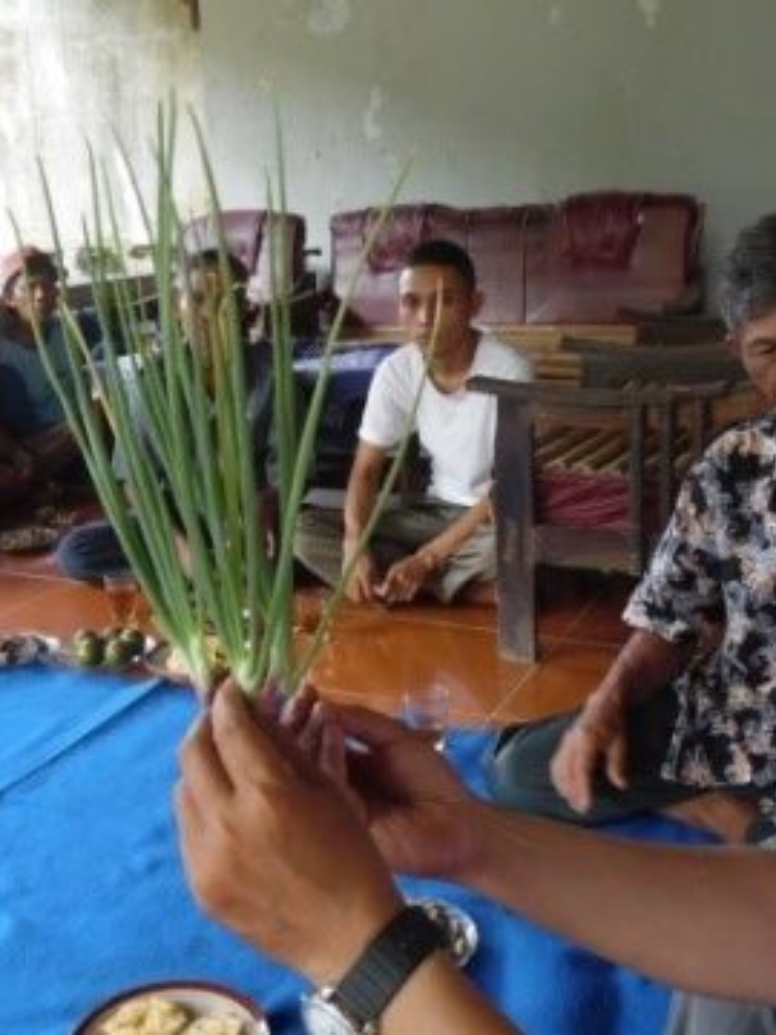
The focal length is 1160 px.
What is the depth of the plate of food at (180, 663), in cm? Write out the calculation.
Endpoints: (148, 667), (226, 660)
Actual size ~ 19.1 cm
Size in the image = sqrt((226 - 148)**2 + (667 - 660)**2) = 78 px
Depth = focal length * actual size / size in the image = 1160 * 19.1 / 78 = 284.1 cm
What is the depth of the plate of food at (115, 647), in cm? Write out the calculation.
Endpoints: (52, 650), (164, 650)
Actual size ~ 27.5 cm
Size in the image = 164 - 52 = 112 px
Depth = focal length * actual size / size in the image = 1160 * 27.5 / 112 = 284.8 cm
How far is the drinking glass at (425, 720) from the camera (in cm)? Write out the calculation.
Endpoints: (437, 683), (437, 751)
Actual size ~ 15.5 cm
Size in the image = 751 - 683 = 68 px
Depth = focal length * actual size / size in the image = 1160 * 15.5 / 68 = 264.4 cm
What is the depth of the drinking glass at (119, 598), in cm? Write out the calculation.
Endpoints: (116, 575), (132, 627)
Actual size ~ 15.0 cm
Size in the image = sqrt((132 - 116)**2 + (627 - 575)**2) = 54 px
Depth = focal length * actual size / size in the image = 1160 * 15.0 / 54 = 322.2 cm
